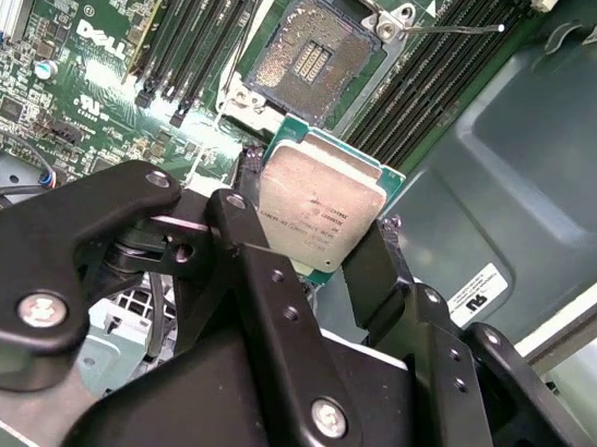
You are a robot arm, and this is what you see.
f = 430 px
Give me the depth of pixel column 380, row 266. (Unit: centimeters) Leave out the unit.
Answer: 14.2
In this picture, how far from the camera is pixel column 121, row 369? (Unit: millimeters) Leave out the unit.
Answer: 239
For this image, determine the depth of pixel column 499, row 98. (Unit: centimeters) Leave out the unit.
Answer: 24.3
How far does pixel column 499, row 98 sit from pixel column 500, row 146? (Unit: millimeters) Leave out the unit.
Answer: 38
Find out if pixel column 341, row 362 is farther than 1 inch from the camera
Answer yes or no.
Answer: yes
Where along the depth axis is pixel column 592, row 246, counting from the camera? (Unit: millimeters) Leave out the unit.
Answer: 152
